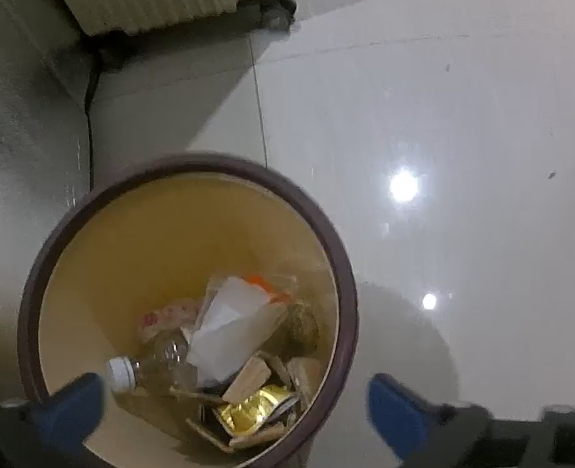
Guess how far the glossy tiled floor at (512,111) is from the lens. I'd say 25.5 inches.
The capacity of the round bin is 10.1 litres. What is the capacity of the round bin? The round bin has a capacity of 10.1 litres.
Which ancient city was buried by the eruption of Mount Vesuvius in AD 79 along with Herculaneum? Pompeii was buried by that eruption along with Herculaneum.
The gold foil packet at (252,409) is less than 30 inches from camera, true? Yes
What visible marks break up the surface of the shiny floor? Thin straight lines run across it where the tiles meet.
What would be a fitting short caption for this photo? Looking down into a round bin of rubbish
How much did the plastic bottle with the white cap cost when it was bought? The photo doesn't show a price, so I can't tell what the bottle cost.
